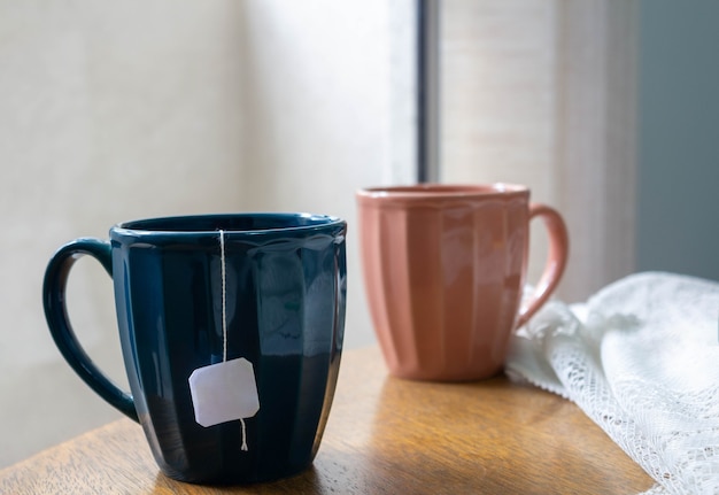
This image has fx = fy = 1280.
Before the grasp: does the pink mug at (453,273) fit within a 5 centimeters grip aperture?
no
Before the grasp: does the blue mug handle at (63,323) fit within a 5 centimeters grip aperture?
yes
What's farther from the viewpoint: the pink mug at (453,273) or the mug rim at (223,218)?
the pink mug
